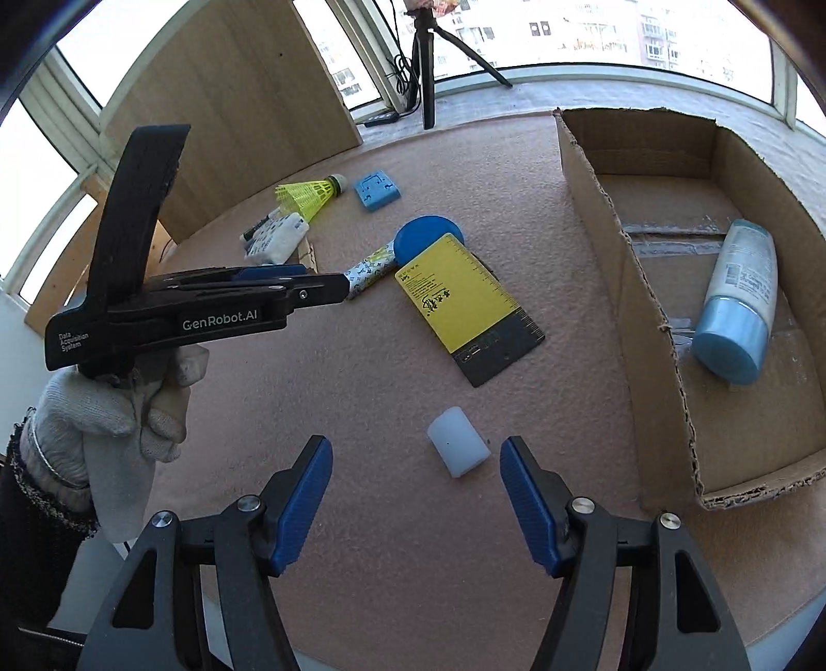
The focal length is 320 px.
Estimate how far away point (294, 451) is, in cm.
19.3
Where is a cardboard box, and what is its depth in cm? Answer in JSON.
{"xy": [656, 330], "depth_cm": 8.6}
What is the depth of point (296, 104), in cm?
34.6
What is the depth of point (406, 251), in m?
0.213
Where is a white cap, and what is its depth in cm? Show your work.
Location: (459, 448)
Edge pixels: (440, 414), (473, 468)
Apparent size = sqrt((473 - 440)^2 + (468 - 414)^2) = 63 px
Physical size: about 3.1 cm
Depth = focal length * physical size / apparent size = 320 * 3.1 / 63 = 15.7 cm
